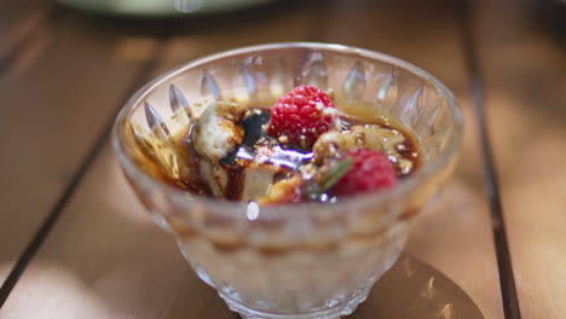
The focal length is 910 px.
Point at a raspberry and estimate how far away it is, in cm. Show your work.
Pixel: (302, 116)
Edges: (267, 132), (331, 103)
Size in pixels = √((331 - 267)² + (132 - 103)²) = 70 px
Real size ≈ 2.3 cm
Distance = focal length × real size / size in pixels = 910 × 2.3 / 70 = 29.9 cm
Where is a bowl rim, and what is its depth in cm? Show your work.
Pixel: (290, 207)
Edges: (111, 141), (462, 132)
Size in pixels = √((462 - 111)² + (141 - 132)²) = 351 px
Real size ≈ 9.8 cm
Distance = focal length × real size / size in pixels = 910 × 9.8 / 351 = 25.4 cm
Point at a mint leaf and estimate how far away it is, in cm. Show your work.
Pixel: (335, 174)
Edges: (321, 191), (351, 157)
Size in pixels = √((351 - 321)² + (191 - 157)²) = 45 px
Real size ≈ 1.3 cm
Distance = focal length × real size / size in pixels = 910 × 1.3 / 45 = 26.3 cm
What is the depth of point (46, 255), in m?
0.32
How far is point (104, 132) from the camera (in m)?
0.39
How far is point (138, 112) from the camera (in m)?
0.30
